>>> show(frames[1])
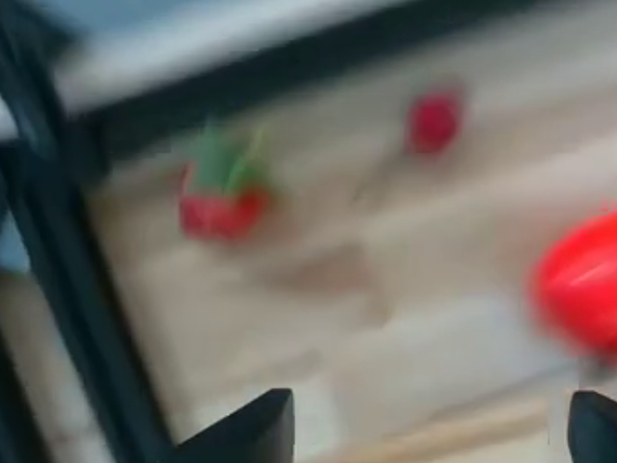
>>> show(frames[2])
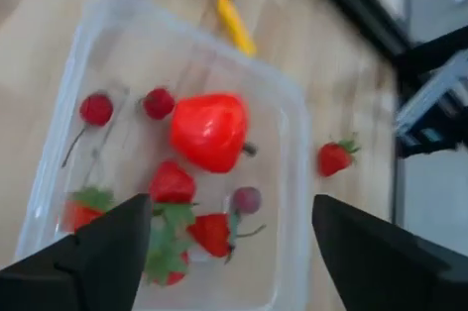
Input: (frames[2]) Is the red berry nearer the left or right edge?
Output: left
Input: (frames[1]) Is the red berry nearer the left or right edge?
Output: right
